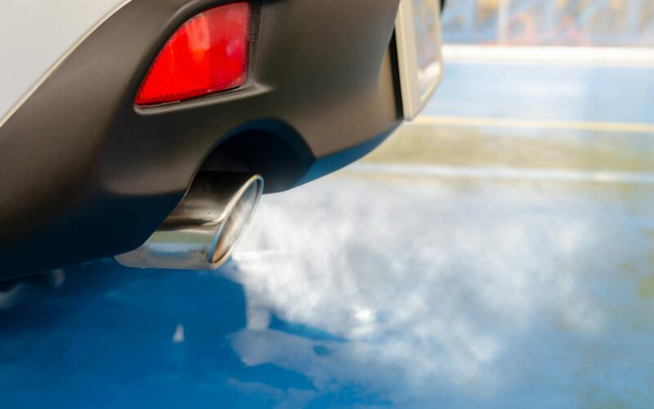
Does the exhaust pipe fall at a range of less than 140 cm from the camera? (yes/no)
Yes
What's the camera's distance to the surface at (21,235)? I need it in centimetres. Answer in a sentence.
It's about 95.3 cm away.
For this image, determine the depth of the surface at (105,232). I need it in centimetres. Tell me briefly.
Close to 98.9 cm.
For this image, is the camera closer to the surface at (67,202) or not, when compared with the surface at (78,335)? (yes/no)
Yes
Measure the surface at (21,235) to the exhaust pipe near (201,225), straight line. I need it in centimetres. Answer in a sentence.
That's roughly 17.4 cm.
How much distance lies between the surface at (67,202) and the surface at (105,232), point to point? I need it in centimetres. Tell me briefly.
Roughly 5.7 cm.
